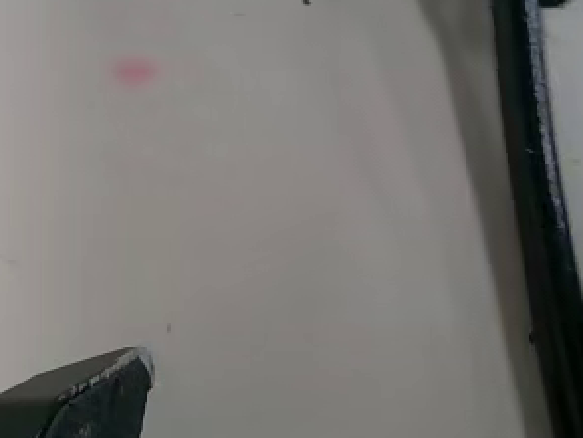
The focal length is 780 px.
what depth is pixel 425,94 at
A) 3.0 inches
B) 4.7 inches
B
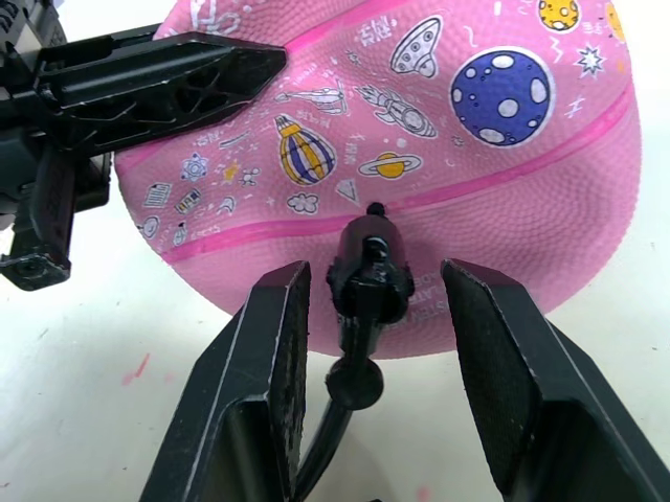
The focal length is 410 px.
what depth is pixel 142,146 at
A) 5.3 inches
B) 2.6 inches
A
